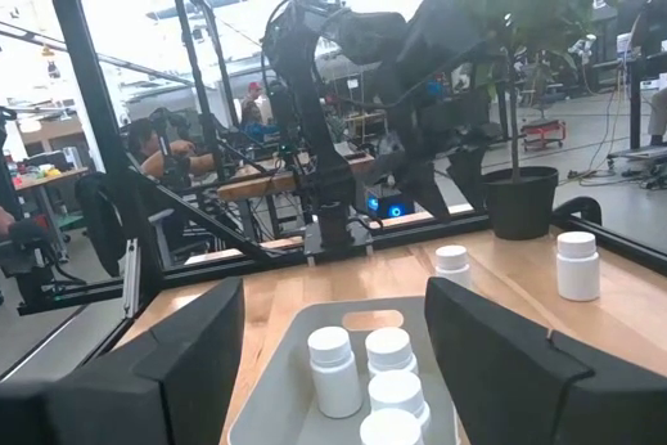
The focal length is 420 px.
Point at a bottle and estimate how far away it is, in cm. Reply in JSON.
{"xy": [334, 372], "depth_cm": 35.8}
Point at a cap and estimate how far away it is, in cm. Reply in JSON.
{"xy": [329, 340], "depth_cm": 36.6}
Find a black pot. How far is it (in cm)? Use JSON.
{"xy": [517, 201], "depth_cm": 65.0}
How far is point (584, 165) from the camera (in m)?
3.88
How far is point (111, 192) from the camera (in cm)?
76.8
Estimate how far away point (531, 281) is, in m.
0.54
